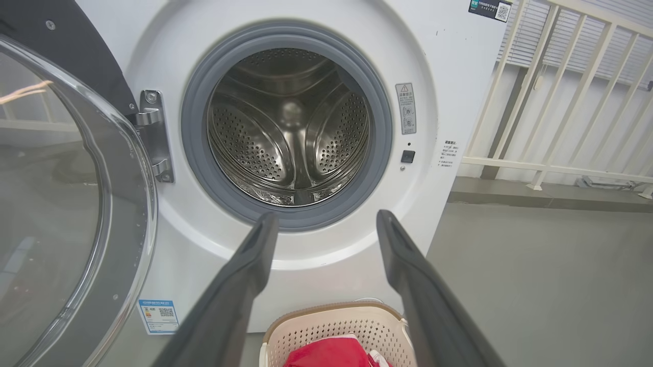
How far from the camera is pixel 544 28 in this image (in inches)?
40.99

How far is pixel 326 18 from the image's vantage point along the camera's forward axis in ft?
1.058

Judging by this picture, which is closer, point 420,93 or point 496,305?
point 420,93

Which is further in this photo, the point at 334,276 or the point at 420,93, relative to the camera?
the point at 334,276

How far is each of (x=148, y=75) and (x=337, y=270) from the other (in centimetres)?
44.5

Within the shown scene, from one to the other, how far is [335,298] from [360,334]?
0.094 m

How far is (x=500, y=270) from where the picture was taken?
3.287 ft

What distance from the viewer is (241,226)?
43.6cm

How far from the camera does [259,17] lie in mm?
303

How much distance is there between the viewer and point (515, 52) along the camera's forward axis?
1123 millimetres

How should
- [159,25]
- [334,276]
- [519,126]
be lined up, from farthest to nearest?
1. [519,126]
2. [334,276]
3. [159,25]

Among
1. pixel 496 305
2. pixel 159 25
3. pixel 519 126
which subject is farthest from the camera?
pixel 519 126

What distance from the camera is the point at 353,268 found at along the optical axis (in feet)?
1.655

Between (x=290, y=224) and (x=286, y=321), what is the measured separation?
0.194 metres

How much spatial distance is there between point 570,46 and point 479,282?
3.769 feet

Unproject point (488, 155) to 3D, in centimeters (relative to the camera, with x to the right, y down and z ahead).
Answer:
(93.6, -23.1, 141.8)

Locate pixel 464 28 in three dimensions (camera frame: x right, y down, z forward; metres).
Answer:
(0.181, -0.221, 0.317)

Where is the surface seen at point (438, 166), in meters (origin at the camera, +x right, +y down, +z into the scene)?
(0.187, -0.049, 0.415)

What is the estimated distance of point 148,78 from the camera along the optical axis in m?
0.307

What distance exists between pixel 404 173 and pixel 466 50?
0.199 metres

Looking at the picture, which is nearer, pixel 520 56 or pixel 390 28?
pixel 390 28

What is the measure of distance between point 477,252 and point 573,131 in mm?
913

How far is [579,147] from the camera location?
4.246ft
